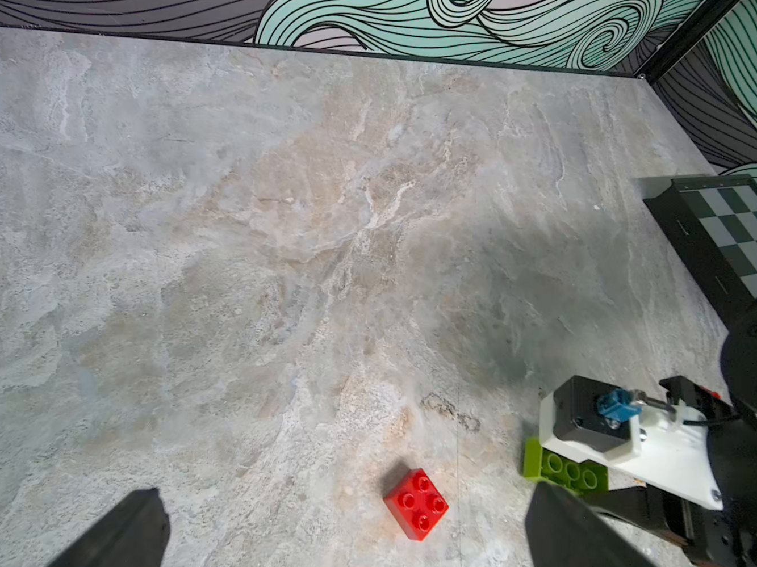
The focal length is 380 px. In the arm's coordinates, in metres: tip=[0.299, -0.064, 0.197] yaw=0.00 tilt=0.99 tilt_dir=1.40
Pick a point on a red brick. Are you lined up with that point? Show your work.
Red brick: pixel (415, 503)
Going straight down, the gripper lands at: (276, 507)
Gap right in the image ≈ 0.095 m
Gap up in the image ≈ 0.002 m
Image right, in the arm's axes = (cos(yaw), sin(yaw)) = (cos(0.00), sin(0.00)) = (1.000, 0.000)
Image up, in the arm's axes = (-sin(yaw), cos(yaw)) = (0.000, 1.000)
Move = gap right · image right + gap up · image up = 0.095 · (1.000, 0.000) + 0.002 · (0.000, 1.000) = (0.095, 0.002) m
Goal = tip + move = (0.299, -0.064) + (0.095, 0.002) = (0.394, -0.062) m
Length of the move = √(0.095² + 0.002²) = 0.095 m
Lined up (within 0.02 m)? 0.095 ≥ 0.02, so no
